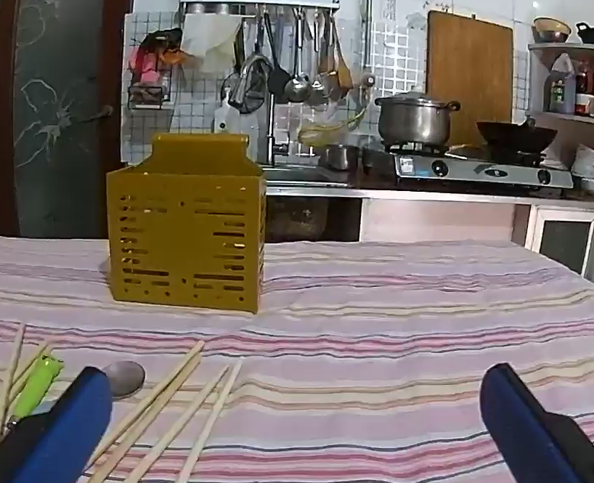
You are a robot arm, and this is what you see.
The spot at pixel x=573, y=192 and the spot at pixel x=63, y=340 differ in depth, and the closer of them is the spot at pixel x=63, y=340.
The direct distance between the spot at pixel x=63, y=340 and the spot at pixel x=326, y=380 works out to 0.22 m.
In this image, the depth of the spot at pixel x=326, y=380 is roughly 0.31 m.
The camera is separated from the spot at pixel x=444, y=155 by 1.37 m.
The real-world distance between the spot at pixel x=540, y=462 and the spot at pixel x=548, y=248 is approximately 1.52 m.
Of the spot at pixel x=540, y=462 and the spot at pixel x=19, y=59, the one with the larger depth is the spot at pixel x=19, y=59.
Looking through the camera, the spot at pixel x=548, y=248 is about 1.36 m away.
